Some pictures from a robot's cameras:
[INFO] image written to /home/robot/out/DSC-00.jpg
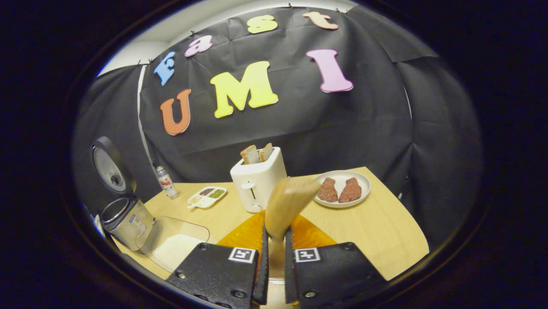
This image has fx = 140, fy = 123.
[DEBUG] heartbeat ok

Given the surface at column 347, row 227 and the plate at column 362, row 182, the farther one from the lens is the plate at column 362, row 182.
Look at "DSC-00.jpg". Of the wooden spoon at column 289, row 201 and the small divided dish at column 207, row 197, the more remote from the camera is the small divided dish.
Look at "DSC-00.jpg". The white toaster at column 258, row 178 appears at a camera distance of 0.361 m.
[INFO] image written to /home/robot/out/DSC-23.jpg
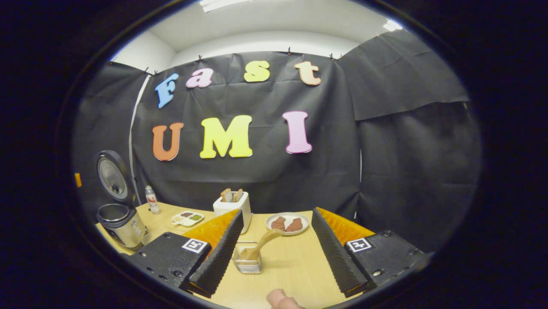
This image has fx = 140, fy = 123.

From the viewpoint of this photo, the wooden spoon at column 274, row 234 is 0.273 m away.
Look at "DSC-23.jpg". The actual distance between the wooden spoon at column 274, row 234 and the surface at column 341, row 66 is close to 1.487 m.
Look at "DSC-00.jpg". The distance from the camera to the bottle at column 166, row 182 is 0.521 m.
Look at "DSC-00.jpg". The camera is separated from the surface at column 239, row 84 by 0.624 m.
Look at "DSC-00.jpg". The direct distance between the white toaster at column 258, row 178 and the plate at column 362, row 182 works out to 0.362 m.
